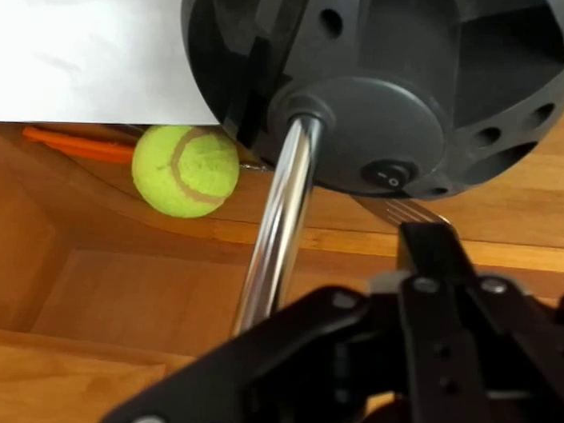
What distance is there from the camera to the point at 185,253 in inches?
19.72

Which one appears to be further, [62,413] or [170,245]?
[170,245]

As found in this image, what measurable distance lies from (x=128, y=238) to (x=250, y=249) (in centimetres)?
10.9

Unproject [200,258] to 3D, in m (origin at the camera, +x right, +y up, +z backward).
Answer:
(-0.068, -0.040, -0.503)

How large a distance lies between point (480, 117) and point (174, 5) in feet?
0.542

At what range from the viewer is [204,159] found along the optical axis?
1.104ft

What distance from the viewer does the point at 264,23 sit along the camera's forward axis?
0.645ft

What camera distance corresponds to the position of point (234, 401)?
93mm

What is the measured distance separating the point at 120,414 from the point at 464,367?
0.053 meters

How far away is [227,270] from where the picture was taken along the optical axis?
19.59 inches

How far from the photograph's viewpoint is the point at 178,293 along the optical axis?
501mm

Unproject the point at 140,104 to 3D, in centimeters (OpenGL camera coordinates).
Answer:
(-8.0, 6.1, -33.5)

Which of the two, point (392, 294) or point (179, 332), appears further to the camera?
point (179, 332)

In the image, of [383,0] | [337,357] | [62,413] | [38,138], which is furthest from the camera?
[38,138]

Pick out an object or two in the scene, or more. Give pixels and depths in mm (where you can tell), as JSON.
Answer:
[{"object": "tennis ball", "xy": [186, 169], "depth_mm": 333}, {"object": "fork", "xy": [397, 209]}, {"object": "chrome stem", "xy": [279, 227], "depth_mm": 185}, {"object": "small black rocker button", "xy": [390, 174], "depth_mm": 225}]

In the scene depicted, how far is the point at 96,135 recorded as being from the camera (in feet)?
1.330

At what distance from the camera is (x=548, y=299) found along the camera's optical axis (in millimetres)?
416

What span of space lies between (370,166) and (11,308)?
366 mm
